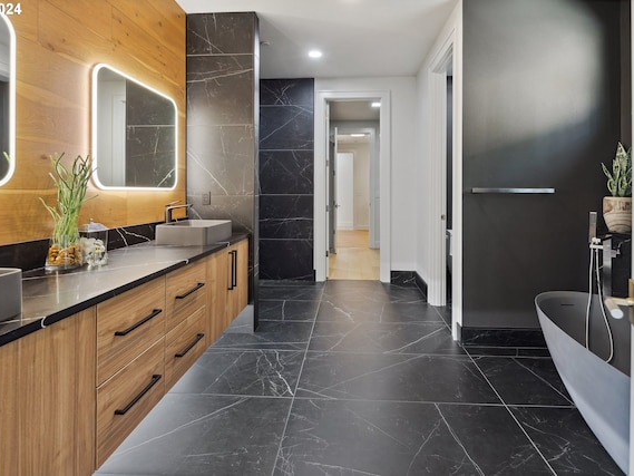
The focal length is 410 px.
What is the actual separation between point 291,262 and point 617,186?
3.67m

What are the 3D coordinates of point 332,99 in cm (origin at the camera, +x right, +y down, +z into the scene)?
(20, -175, 514)

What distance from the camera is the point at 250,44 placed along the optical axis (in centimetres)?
318

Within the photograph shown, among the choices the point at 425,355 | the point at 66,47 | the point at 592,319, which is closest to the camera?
the point at 66,47

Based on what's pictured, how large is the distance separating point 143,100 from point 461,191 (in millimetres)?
2229

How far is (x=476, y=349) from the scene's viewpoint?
2.88 meters

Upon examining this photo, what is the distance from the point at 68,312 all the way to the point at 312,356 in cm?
188

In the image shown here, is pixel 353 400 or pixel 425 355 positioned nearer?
pixel 353 400

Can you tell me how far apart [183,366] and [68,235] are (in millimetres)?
745

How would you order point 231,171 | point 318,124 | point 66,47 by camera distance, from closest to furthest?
point 66,47 < point 231,171 < point 318,124

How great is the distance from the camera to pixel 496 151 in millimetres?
2868

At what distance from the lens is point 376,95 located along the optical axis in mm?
5052

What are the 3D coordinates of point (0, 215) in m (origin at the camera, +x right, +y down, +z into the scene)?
(-1.20, -0.08, 1.58)

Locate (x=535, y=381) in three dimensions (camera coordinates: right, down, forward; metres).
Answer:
(1.28, 0.84, 2.35)

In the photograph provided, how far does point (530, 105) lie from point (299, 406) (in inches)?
99.5

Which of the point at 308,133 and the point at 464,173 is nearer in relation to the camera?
the point at 464,173

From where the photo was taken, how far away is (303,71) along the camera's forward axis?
4810 mm

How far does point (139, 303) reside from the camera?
1.46m

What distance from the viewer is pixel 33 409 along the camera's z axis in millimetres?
967

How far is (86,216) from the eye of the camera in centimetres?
209

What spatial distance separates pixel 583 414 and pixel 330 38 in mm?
3497

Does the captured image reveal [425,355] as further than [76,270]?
Yes

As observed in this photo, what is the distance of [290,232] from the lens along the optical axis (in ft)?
17.0
